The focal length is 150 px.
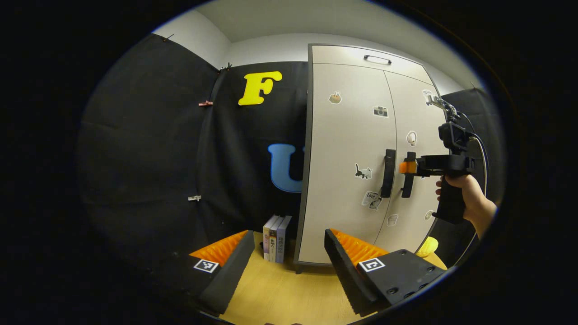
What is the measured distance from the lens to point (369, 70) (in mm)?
337

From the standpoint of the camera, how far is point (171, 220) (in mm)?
542

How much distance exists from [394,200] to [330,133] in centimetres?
30.4

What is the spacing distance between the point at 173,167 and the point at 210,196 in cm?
35.2

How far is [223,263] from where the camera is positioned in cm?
7.5

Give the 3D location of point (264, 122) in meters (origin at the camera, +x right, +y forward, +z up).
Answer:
(-0.146, 0.850, 0.298)

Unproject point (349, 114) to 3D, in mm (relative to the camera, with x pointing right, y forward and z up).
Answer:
(178, 367, 164)

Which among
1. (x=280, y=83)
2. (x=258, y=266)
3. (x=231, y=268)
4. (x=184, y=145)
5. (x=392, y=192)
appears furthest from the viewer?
(x=280, y=83)

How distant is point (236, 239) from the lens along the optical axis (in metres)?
0.117

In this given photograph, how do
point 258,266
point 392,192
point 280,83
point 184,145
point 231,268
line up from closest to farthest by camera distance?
1. point 231,268
2. point 392,192
3. point 258,266
4. point 184,145
5. point 280,83

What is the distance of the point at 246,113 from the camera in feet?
2.803

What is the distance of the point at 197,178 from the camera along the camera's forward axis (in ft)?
2.559

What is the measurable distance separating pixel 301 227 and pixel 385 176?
306 millimetres

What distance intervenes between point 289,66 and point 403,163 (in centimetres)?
99.5

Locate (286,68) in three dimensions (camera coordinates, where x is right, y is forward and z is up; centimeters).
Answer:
(-1.4, 81.9, 77.4)

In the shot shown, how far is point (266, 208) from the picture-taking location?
0.880 m

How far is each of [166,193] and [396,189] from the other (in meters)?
0.985

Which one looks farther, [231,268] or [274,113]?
[274,113]

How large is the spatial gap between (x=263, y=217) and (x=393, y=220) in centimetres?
76.6

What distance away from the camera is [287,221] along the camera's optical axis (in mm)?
626

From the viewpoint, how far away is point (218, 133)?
0.830 m

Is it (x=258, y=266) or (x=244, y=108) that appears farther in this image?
(x=244, y=108)

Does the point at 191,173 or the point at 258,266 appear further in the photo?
the point at 191,173
